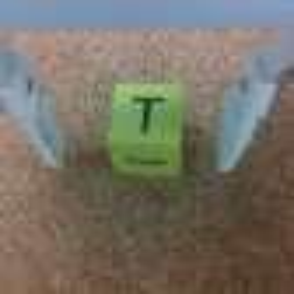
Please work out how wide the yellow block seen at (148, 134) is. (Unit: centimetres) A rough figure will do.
3 centimetres

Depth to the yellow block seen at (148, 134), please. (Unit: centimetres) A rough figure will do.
17 centimetres

